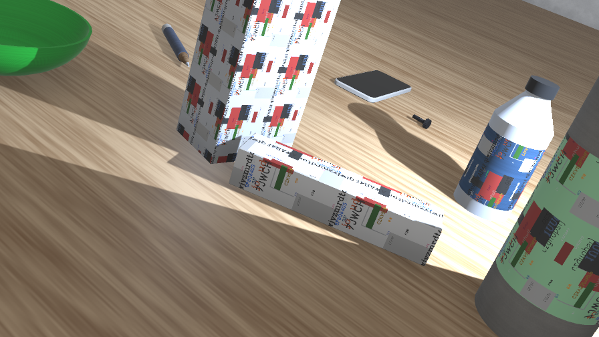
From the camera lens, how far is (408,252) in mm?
497

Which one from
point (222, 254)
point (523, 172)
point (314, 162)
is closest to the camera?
point (222, 254)

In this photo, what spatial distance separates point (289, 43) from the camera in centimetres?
52.2

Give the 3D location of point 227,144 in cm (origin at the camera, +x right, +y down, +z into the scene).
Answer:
(-6.7, -2.3, 54.0)

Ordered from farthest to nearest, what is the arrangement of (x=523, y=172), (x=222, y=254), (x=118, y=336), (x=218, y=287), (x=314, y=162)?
1. (x=523, y=172)
2. (x=314, y=162)
3. (x=222, y=254)
4. (x=218, y=287)
5. (x=118, y=336)

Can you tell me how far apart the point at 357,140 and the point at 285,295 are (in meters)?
0.327

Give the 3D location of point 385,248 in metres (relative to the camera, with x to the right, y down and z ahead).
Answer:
(0.074, 0.069, 0.501)

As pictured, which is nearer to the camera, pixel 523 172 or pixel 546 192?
pixel 546 192

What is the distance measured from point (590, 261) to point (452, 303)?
11.1 cm

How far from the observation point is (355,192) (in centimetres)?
49.6

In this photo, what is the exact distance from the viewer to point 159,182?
487mm

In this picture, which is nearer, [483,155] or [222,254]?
[222,254]

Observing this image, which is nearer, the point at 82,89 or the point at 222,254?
the point at 222,254

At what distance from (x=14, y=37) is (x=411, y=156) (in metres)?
0.473

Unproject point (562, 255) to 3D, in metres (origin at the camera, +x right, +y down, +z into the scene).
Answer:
(0.181, 0.060, 0.402)

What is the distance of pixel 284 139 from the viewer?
587 millimetres

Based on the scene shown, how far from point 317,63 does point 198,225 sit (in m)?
0.204

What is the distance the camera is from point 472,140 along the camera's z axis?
32.88 inches

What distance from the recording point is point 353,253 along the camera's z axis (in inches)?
19.00

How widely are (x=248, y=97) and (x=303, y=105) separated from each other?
72mm

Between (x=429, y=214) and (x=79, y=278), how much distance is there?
0.286 meters

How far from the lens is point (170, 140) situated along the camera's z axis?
1.829 ft

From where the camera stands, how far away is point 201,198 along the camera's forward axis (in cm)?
48.6
